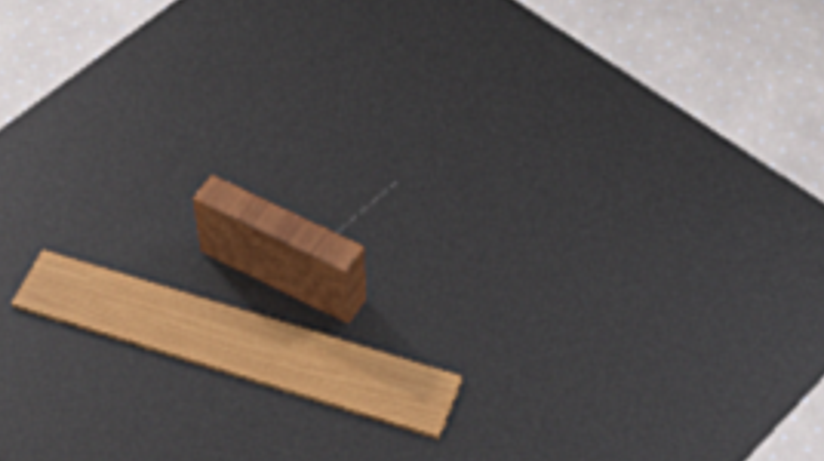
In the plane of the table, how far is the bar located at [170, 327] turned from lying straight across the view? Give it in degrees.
20
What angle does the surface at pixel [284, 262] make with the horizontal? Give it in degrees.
90
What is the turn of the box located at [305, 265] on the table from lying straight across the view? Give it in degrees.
30
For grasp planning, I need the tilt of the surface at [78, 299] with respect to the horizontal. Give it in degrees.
0
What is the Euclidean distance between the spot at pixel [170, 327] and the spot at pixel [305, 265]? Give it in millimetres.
69
